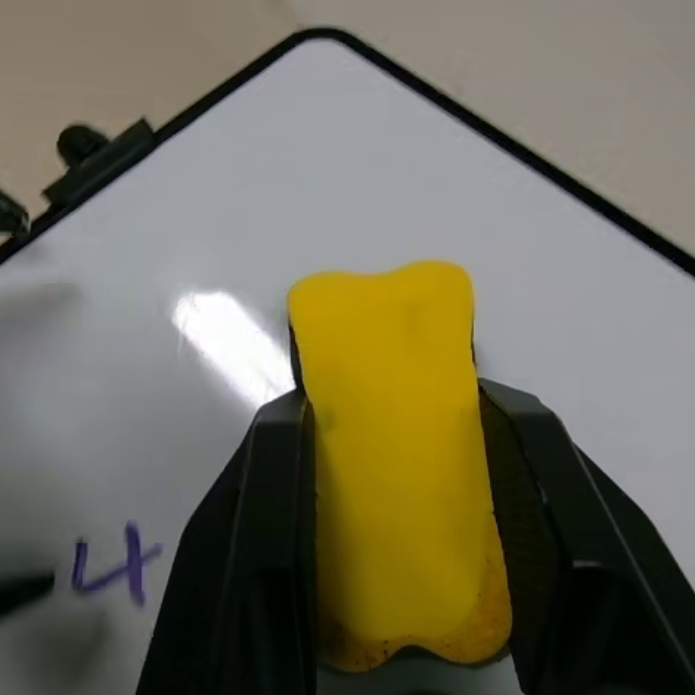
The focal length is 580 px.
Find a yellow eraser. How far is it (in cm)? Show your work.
Position in the image: (400, 471)
Opposite edges: (380, 273), (418, 646)
Apparent size = √((418 - 380)² + (646 - 273)²) = 375 px
Actual size ≈ 6.1 cm
Depth = focal length · actual size / apparent size = 580 · 6.1 / 375 = 9.4 cm
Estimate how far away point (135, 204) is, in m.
0.142
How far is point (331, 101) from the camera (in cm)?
15.1
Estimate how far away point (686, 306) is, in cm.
12.3
